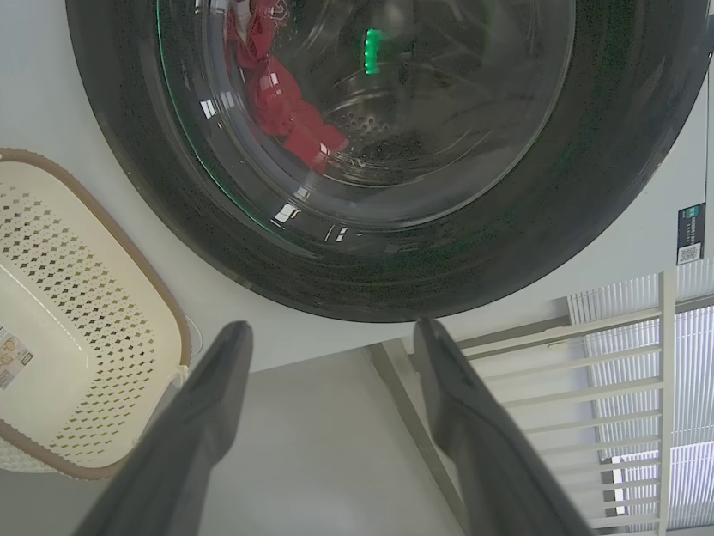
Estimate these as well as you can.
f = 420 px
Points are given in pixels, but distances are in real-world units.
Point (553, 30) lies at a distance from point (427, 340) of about 36.2 cm.
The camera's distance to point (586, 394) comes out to 179.1 cm.
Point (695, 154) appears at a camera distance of 39.4 cm.
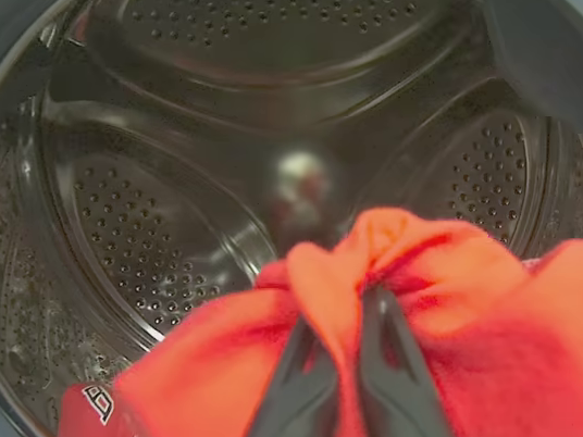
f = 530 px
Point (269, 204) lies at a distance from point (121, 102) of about 16.5 cm.
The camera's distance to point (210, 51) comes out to 47.8 cm.
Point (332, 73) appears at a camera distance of 47.9 cm.
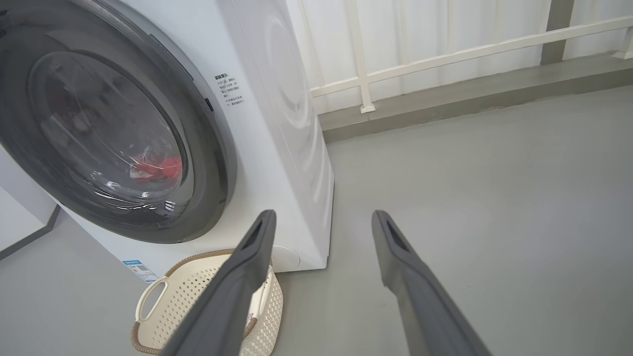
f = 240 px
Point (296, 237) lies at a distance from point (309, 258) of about 8.2 cm.
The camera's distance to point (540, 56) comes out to 120.2 cm.
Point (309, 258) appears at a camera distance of 62.0 cm.
